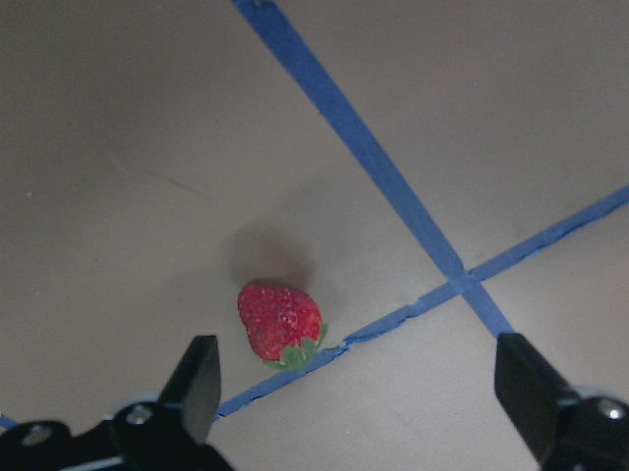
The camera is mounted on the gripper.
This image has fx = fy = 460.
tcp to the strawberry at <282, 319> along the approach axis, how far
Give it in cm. 1.9 cm
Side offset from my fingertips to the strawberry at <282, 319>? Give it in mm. left: 27 mm
